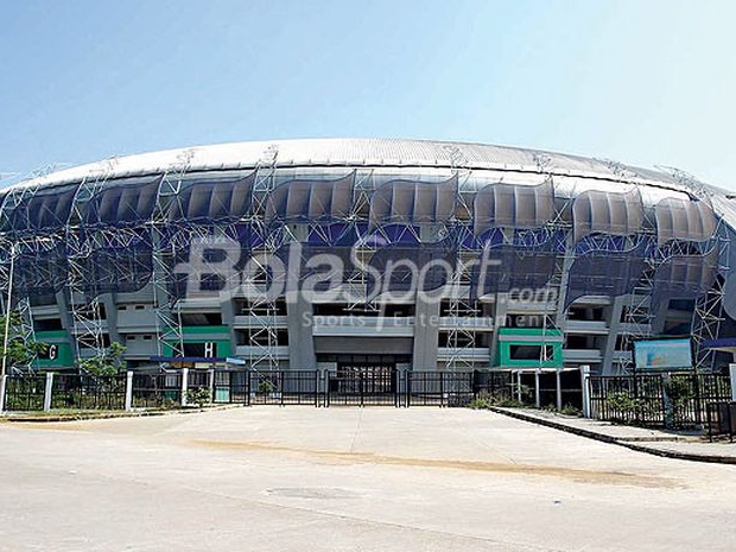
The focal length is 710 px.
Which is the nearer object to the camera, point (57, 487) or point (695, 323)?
point (57, 487)

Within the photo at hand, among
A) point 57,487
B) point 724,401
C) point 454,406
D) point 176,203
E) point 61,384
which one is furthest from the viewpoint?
point 176,203

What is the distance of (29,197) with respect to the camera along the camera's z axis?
5795 centimetres

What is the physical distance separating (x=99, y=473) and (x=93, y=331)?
48.6 meters

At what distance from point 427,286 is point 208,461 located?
39.1m

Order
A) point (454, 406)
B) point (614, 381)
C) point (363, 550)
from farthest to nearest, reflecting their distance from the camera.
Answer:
point (454, 406), point (614, 381), point (363, 550)

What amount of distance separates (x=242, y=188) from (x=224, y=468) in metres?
41.0

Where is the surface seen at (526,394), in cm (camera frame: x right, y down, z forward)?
(872, 653, 3892)

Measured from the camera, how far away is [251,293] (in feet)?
174

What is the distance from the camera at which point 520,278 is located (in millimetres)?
53067

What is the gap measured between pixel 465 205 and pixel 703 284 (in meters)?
21.0

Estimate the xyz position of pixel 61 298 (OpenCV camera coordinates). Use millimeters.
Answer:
(-24977, 1834, 57229)

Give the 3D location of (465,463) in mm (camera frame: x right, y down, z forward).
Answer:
(2046, 3920, 14768)

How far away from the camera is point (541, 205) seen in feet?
171

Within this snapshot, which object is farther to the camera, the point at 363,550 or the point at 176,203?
the point at 176,203

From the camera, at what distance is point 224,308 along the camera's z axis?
178ft

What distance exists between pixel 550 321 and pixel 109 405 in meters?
35.2

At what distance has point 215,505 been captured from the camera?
867 centimetres

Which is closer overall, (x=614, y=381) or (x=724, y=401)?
(x=724, y=401)

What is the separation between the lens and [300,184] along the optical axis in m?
52.2

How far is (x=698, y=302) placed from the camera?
59.8 meters

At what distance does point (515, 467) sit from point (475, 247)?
129 feet

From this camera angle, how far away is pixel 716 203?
65.4 meters
